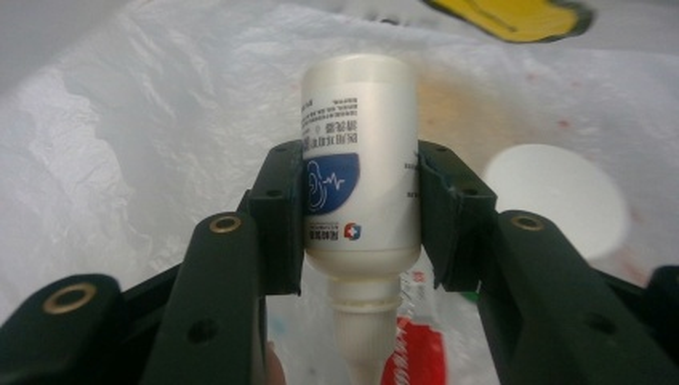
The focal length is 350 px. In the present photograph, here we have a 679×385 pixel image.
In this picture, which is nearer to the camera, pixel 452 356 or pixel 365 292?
pixel 365 292

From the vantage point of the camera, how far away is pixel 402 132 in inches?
3.58

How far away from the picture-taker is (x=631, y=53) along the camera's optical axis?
21.8 cm

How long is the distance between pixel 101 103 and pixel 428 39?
19.5 centimetres

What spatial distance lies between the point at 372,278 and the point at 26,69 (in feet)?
0.832

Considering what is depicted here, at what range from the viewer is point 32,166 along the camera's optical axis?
0.165m

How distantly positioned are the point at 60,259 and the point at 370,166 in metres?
0.141

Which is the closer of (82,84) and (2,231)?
(2,231)

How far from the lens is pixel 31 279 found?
0.458 feet

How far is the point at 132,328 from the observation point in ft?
0.204

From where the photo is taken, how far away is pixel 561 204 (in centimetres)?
10.1

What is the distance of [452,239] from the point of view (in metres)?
0.078

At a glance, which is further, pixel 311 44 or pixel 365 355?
pixel 311 44

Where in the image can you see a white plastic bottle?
[359,121]

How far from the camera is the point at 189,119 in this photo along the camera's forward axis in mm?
185

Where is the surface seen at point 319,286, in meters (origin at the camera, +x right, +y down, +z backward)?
(-0.008, 0.037, -0.138)

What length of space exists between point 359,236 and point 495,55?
0.185m

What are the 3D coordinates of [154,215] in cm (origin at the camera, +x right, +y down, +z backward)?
(-8.3, 1.0, -15.5)
